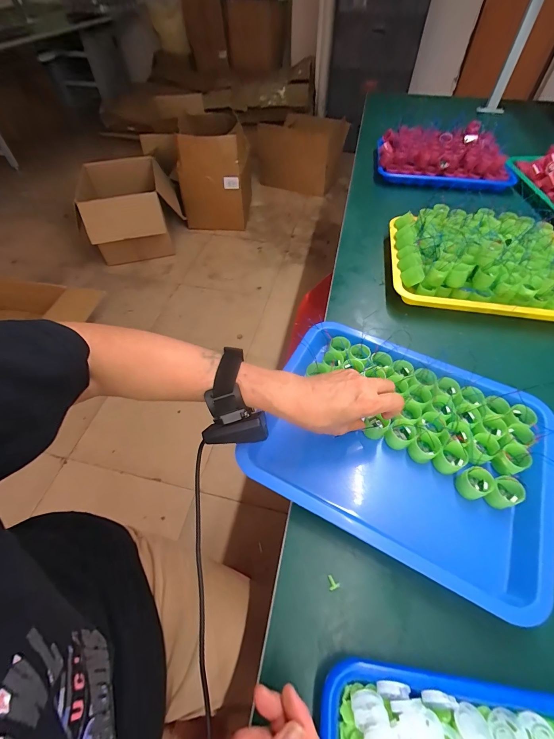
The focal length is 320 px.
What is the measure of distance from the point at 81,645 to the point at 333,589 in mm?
219

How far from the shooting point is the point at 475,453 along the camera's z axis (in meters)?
0.366

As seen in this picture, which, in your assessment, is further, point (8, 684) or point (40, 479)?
point (40, 479)

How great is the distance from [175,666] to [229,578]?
0.107 m

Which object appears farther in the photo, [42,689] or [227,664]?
[227,664]

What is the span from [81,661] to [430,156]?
3.385ft

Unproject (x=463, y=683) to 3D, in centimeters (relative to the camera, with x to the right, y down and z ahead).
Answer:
(15.1, 25.4, 25.6)

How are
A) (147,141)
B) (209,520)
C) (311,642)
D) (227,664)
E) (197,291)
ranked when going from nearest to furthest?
(311,642) → (227,664) → (209,520) → (197,291) → (147,141)

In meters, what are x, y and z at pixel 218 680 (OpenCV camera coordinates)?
(-0.070, 0.367, 0.373)

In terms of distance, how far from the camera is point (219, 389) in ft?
1.038

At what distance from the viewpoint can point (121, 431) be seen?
3.893 ft

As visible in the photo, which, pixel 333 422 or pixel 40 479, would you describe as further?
pixel 40 479

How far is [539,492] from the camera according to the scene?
340 mm

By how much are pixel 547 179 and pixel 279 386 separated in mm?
864

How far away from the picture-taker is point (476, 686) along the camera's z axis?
0.836 ft

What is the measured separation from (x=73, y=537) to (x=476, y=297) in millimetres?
671

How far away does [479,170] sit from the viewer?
77.3 cm

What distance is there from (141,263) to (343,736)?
1989 millimetres

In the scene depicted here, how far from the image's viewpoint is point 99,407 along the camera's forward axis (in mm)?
1177

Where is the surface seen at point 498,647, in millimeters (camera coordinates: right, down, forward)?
(205, 257, 293)

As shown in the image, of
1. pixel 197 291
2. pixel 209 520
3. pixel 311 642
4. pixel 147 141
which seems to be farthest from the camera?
pixel 147 141

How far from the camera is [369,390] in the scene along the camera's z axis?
13.01 inches

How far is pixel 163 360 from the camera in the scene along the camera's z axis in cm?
31.0
